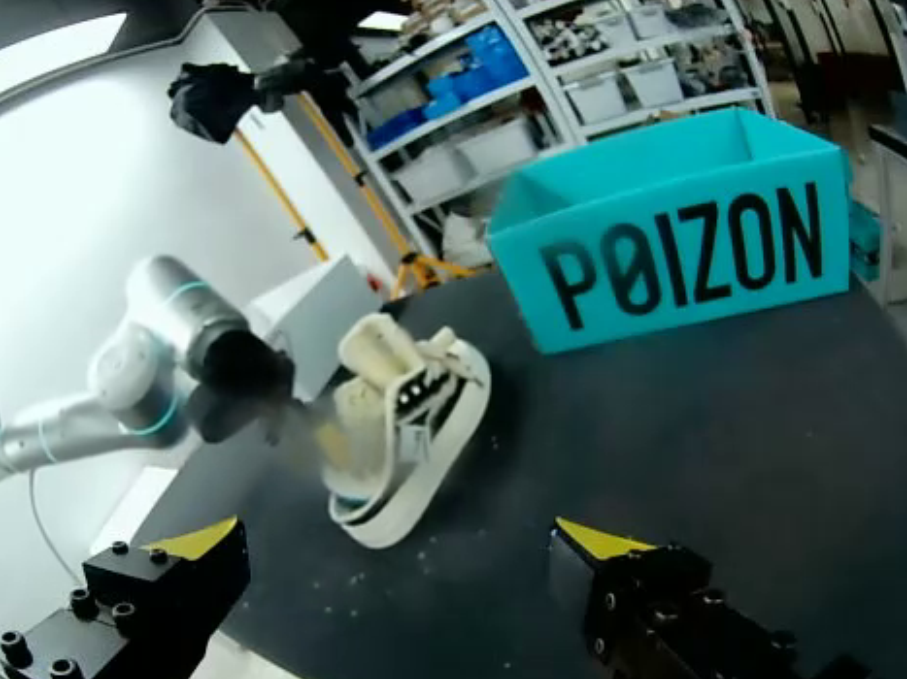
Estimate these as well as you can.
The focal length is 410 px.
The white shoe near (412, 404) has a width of 125mm.
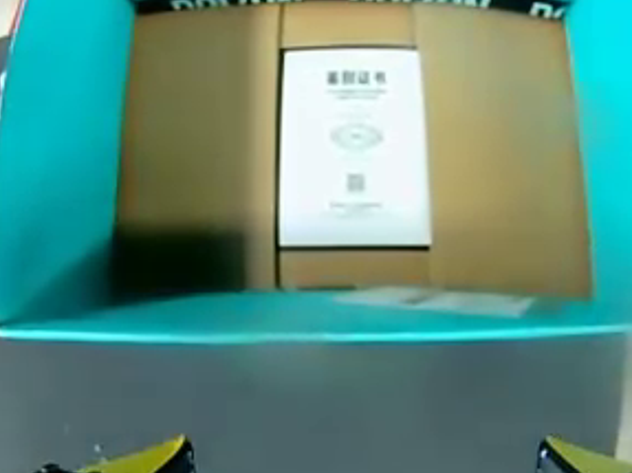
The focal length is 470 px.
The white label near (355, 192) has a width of 112mm.
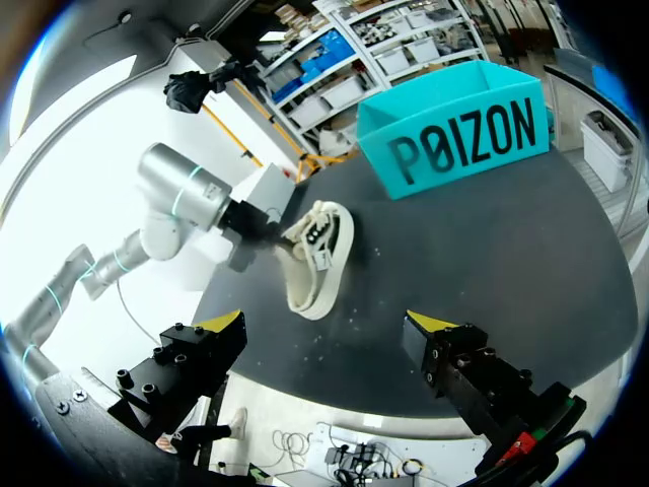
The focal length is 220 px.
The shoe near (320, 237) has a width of 133mm.
